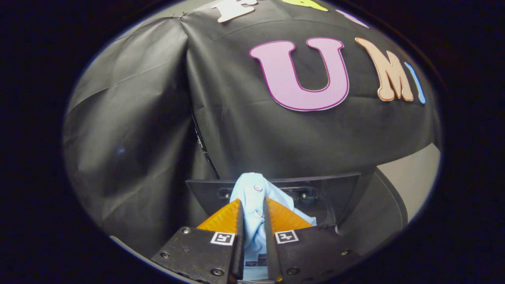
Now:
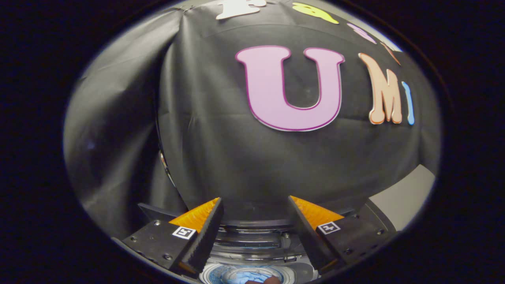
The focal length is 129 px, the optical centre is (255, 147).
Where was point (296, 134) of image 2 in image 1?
[315, 113]
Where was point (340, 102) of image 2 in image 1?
[348, 83]
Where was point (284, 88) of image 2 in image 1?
[296, 76]
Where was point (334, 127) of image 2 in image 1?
[348, 105]
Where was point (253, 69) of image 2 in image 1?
[266, 62]
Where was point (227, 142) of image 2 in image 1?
[256, 126]
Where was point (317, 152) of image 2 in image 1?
[335, 128]
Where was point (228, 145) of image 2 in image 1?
[258, 128]
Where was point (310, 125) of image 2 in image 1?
[325, 104]
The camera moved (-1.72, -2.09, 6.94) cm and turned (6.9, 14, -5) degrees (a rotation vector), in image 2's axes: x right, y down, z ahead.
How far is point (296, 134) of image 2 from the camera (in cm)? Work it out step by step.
Same point in image 1: (315, 113)
Lens distortion: too large to triangulate
Estimated depth: about 36.6 cm
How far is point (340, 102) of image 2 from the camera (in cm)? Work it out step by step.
Same point in image 1: (348, 83)
Lens distortion: too large to triangulate
Estimated depth: about 30.3 cm
